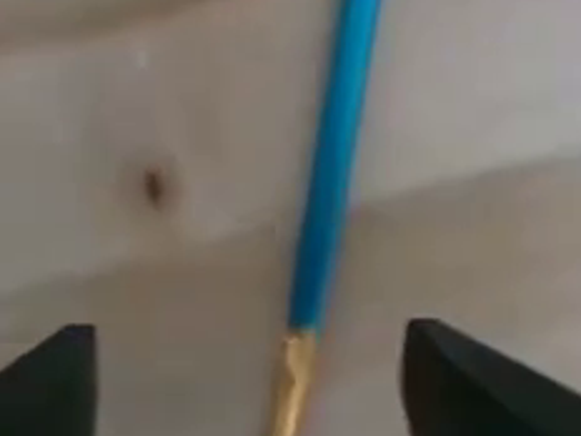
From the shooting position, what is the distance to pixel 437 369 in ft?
0.319

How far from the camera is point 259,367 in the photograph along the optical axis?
0.125 m

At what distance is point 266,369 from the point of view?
0.412 ft

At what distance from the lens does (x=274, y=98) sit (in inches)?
4.58

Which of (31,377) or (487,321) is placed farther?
(487,321)

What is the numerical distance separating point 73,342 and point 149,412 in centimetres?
3.3

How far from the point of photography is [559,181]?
0.418ft

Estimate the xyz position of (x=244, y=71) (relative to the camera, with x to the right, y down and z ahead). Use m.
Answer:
(-0.007, -0.021, 0.115)

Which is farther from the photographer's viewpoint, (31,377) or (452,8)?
(452,8)

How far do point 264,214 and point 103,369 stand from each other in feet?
0.111

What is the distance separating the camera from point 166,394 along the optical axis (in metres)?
0.123

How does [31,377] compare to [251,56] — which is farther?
[251,56]

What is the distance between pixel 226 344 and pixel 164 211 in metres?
0.023

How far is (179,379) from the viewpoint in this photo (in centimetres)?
12.3

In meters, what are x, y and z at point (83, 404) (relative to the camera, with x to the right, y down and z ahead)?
(-0.023, 0.021, 0.089)

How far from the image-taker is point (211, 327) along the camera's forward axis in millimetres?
122

